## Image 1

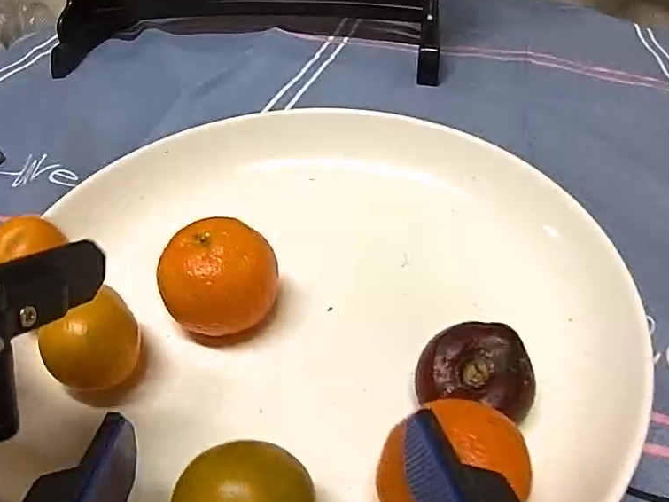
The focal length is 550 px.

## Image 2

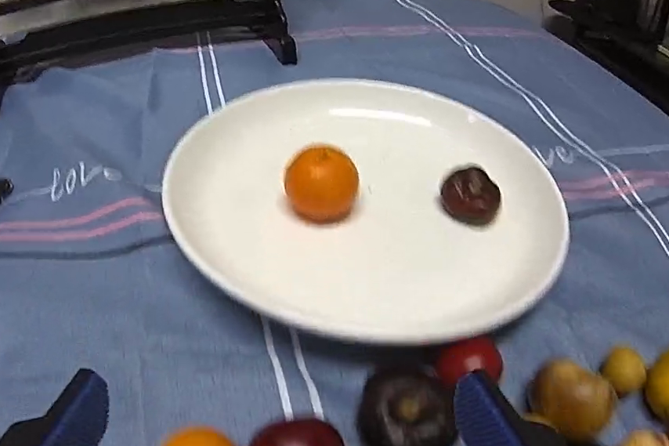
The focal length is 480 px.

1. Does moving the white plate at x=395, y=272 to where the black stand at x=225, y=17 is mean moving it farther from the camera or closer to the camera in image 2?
farther
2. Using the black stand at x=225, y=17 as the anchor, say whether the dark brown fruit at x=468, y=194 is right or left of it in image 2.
right
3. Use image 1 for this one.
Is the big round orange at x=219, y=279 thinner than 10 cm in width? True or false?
true
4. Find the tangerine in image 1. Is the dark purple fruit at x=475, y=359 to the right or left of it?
right
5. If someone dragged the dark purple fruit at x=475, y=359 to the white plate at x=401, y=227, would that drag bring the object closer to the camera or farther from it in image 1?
farther
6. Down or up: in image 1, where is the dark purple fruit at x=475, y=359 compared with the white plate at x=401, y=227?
down
